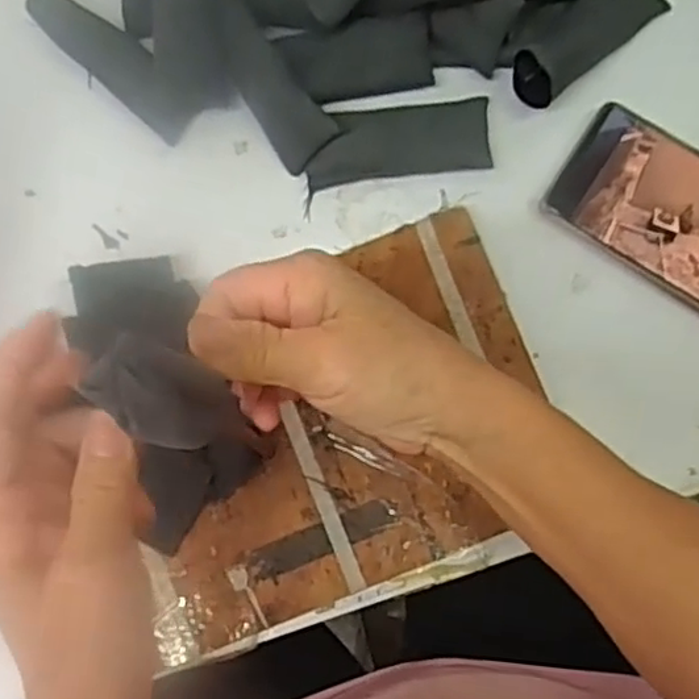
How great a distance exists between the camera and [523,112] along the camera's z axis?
1.559ft

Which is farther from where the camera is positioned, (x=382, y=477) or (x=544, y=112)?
(x=544, y=112)

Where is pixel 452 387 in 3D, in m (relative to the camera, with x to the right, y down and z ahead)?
(0.037, 0.015, 0.282)

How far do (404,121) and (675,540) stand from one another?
0.29m

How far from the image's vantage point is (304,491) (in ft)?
1.39

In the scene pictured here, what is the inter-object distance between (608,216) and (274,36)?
0.21m

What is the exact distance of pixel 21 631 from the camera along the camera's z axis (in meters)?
0.24

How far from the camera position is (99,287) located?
0.44 metres

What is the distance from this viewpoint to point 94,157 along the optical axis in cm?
48.2

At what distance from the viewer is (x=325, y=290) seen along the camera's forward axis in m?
0.29

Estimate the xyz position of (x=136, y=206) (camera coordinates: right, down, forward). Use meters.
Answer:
(-0.125, -0.082, 0.480)

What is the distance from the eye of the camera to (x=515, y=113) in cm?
47.6

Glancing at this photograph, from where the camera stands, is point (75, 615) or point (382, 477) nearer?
point (75, 615)

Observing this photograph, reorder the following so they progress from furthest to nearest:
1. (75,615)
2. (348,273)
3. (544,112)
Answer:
(544,112) → (348,273) → (75,615)

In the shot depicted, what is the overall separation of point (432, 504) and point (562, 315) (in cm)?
13.3

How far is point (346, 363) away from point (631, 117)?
27.6 cm

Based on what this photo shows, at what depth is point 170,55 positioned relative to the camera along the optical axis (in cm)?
47.4

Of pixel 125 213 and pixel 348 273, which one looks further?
pixel 125 213

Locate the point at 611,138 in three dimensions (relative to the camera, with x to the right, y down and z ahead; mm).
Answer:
(145, -113, 462)

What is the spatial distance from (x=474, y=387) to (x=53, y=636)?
165mm

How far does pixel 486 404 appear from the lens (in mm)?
287

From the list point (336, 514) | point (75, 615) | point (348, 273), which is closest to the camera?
point (75, 615)

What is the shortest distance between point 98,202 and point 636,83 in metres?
0.32
